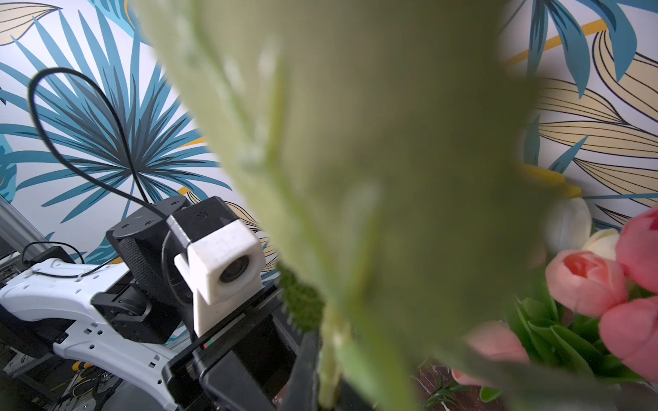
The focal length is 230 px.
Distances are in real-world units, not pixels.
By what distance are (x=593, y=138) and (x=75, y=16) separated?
963 mm

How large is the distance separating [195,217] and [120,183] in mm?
585

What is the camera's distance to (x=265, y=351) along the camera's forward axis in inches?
6.49

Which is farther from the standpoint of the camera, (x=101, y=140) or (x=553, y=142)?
(x=101, y=140)

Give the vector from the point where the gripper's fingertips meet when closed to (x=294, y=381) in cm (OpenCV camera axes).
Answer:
(-0.9, -0.3, -3.0)

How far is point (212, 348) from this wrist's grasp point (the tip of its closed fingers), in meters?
0.093

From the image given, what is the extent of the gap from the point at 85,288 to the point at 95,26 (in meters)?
0.473

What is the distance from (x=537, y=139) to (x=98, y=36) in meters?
0.905

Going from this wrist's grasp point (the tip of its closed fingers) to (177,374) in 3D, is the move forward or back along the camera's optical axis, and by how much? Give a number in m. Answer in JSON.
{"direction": "forward", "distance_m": 0.044}

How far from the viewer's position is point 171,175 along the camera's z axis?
1.849 feet

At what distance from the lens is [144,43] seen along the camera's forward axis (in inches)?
18.65

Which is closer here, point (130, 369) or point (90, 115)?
point (130, 369)

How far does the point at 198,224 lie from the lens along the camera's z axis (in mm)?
115

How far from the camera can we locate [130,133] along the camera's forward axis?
0.511 meters

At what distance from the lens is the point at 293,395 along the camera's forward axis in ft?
0.200

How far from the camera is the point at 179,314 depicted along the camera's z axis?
22.5cm

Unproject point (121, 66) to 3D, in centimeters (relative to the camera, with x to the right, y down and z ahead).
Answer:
(-41.3, -26.0, 47.2)

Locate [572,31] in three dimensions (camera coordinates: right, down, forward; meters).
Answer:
(0.404, -0.258, 0.373)

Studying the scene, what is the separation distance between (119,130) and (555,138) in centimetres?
90.5

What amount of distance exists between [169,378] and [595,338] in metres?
0.277

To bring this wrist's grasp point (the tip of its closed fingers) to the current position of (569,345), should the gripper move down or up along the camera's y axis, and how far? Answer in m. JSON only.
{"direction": "down", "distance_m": 0.038}

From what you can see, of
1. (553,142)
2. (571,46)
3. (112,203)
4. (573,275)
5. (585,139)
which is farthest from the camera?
(112,203)

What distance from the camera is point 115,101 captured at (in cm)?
48.6

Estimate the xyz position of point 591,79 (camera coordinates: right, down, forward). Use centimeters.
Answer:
(43.9, -18.7, 37.8)

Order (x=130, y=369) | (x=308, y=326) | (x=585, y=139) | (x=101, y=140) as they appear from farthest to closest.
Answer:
(x=101, y=140) → (x=585, y=139) → (x=130, y=369) → (x=308, y=326)

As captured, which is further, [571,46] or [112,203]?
[112,203]

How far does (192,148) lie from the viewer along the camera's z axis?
56.0cm
